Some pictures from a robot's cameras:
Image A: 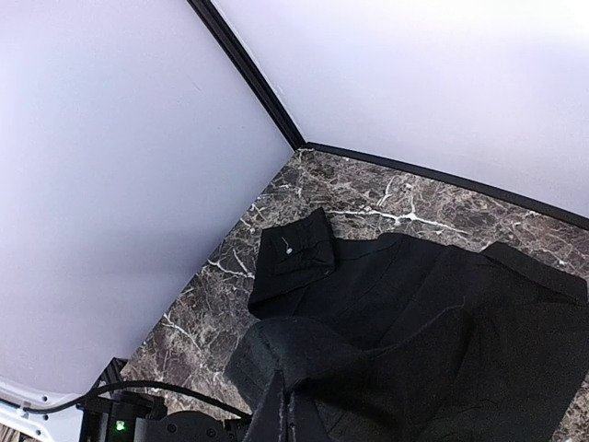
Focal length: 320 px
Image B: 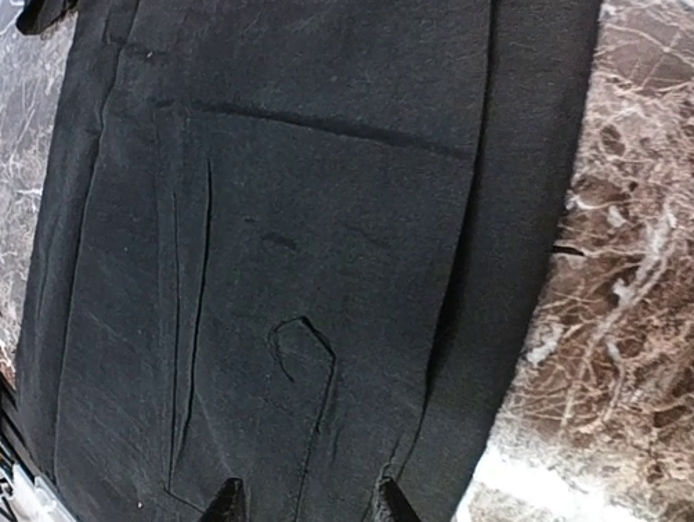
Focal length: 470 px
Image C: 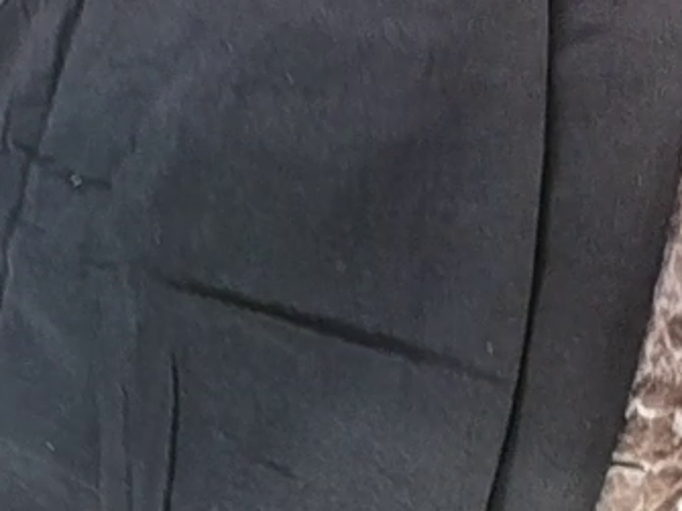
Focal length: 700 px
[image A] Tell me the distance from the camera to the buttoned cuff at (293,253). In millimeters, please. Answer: Around 562 mm.
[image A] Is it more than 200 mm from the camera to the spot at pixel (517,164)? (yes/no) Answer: Yes
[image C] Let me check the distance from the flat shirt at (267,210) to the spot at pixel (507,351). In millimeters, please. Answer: Straight line: 97 mm.
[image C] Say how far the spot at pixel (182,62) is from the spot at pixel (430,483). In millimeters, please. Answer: It's about 189 mm.
